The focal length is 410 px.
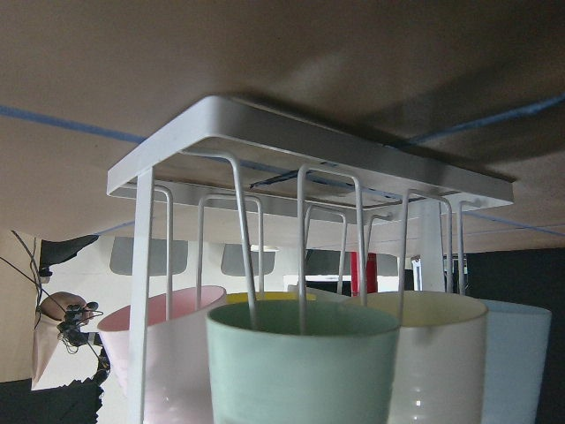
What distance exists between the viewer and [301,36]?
0.112 metres

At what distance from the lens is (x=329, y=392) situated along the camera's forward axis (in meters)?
0.131

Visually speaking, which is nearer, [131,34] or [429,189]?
[131,34]

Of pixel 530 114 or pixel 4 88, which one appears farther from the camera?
pixel 530 114

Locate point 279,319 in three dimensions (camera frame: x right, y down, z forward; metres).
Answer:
(-0.002, 0.050, 0.195)

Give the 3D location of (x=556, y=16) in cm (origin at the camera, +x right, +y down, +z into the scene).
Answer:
(6.9, -5.0, 10.2)

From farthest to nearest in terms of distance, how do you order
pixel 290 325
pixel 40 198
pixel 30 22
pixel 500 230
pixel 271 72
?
pixel 500 230, pixel 40 198, pixel 290 325, pixel 271 72, pixel 30 22

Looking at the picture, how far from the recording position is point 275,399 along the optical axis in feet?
0.431

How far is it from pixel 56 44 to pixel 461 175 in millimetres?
209

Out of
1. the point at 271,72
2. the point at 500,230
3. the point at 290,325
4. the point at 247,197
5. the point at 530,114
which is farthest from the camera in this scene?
the point at 500,230

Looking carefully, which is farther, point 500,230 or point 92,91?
point 500,230

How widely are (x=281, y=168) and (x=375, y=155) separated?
0.064m

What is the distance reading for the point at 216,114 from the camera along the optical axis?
14.3cm

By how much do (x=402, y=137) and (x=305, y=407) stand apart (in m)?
0.121

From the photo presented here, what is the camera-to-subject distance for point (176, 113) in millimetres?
161

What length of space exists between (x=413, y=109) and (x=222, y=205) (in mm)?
162

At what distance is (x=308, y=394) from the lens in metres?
0.130

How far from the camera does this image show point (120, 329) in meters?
0.238

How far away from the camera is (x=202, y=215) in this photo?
0.259 m

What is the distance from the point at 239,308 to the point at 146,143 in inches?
3.43

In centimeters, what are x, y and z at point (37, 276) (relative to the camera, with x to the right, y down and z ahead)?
(-63.0, 16.1, 105.2)

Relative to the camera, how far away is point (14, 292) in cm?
101.1

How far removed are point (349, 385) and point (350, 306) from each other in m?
0.066
